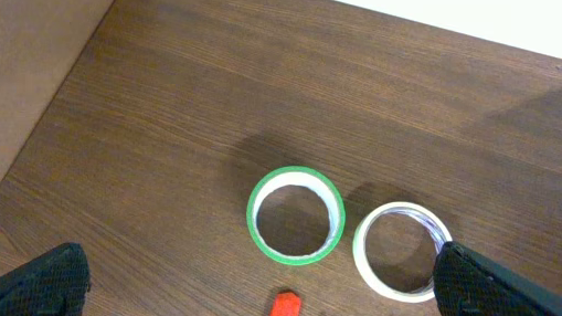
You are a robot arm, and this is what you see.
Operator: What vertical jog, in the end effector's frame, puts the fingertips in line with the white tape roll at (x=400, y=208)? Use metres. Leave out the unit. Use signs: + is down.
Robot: 0.152
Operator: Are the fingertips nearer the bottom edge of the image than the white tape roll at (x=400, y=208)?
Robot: yes
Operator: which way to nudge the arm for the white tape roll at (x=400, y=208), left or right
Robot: right
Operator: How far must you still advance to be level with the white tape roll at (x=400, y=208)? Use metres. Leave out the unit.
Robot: 0.218
